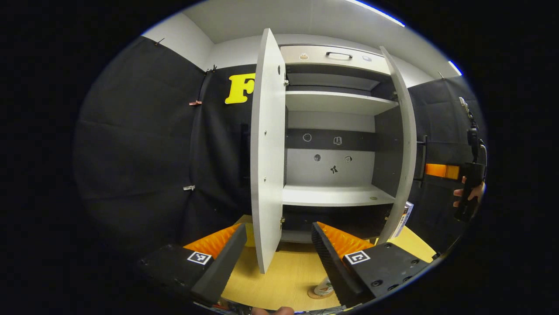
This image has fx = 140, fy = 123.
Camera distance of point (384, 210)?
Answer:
18.0 inches
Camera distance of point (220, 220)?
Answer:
41.3 inches
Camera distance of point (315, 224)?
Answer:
5.4 inches
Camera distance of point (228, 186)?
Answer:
40.4 inches
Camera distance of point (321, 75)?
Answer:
20.8 inches
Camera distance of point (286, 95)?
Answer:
19.4 inches
